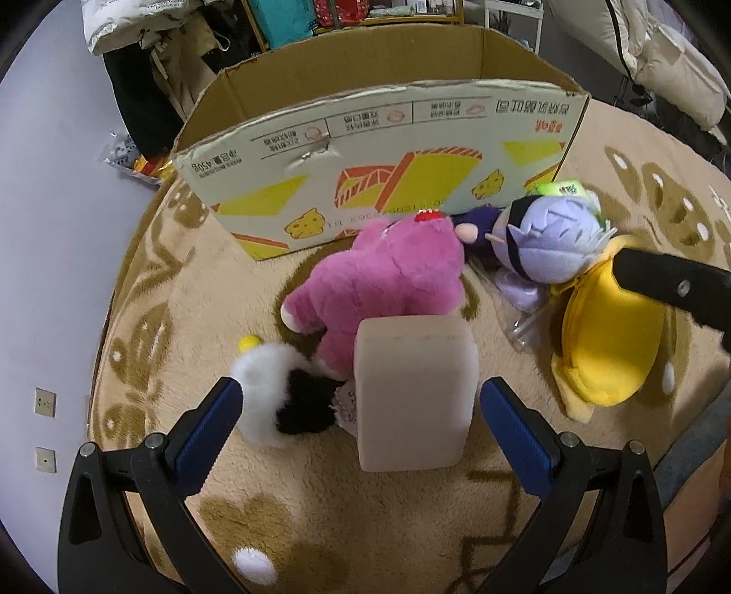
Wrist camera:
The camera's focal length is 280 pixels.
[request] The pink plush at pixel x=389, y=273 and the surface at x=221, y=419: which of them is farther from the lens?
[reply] The pink plush at pixel x=389, y=273.
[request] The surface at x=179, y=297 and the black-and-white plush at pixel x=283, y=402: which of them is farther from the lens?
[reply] The surface at x=179, y=297.
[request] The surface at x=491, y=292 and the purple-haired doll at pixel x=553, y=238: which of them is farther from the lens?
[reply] The surface at x=491, y=292.
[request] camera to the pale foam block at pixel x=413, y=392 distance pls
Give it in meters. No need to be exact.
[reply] 0.10 meters.
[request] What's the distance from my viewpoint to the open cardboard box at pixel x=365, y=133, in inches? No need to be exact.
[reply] 5 inches.
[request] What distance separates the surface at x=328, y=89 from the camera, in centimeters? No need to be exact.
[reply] 21 centimeters.
